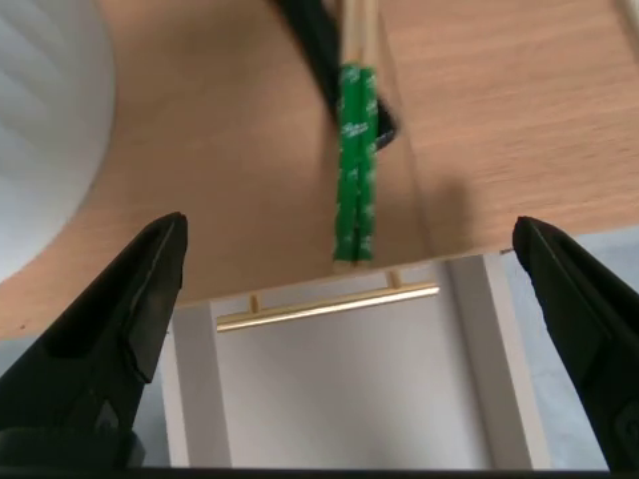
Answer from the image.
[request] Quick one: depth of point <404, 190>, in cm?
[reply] Around 15.2 centimeters.
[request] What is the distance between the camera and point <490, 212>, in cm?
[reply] Around 14.7 centimeters.
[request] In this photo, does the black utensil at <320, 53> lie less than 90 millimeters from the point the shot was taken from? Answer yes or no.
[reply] No.
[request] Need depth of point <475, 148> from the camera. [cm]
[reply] Around 15.1 centimeters.
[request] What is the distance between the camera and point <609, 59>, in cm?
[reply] Around 15.6 centimeters.
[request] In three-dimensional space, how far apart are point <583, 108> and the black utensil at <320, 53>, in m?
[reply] Around 0.096 meters.
